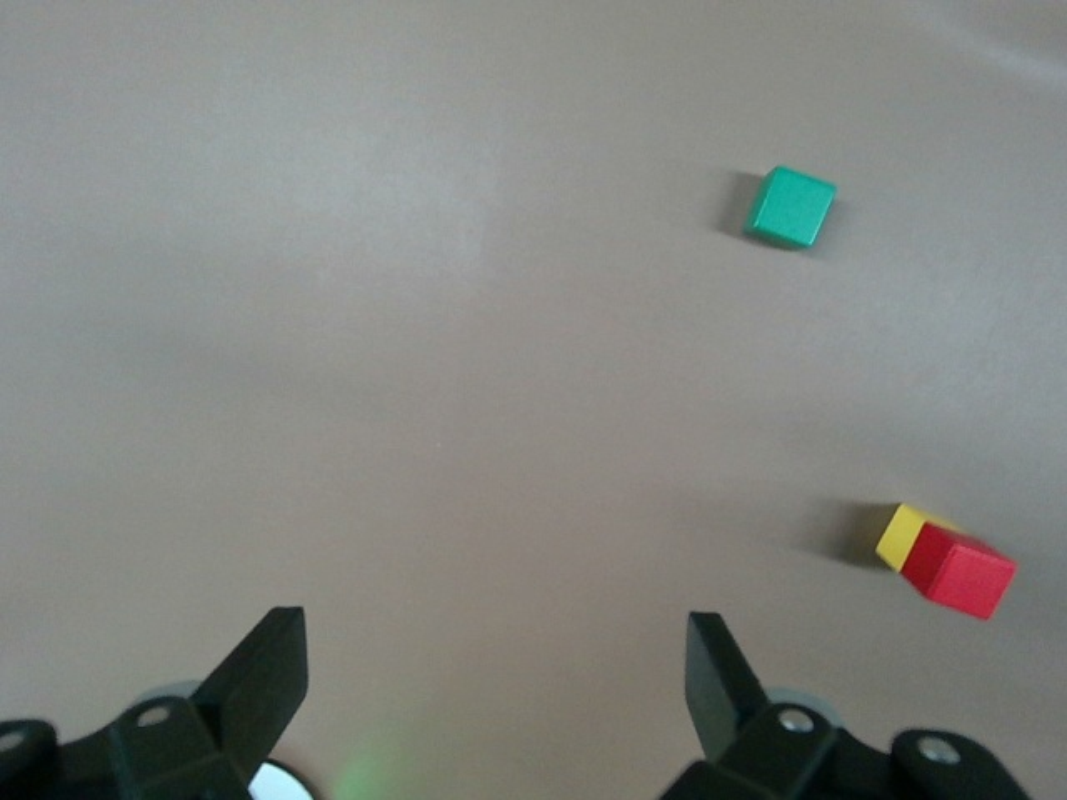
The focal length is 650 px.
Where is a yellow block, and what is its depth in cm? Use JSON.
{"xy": [902, 532], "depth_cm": 55.3}
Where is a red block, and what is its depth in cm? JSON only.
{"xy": [954, 567], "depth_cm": 47.9}
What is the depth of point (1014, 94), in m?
0.506
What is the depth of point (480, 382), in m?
0.597
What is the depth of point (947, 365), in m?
0.548
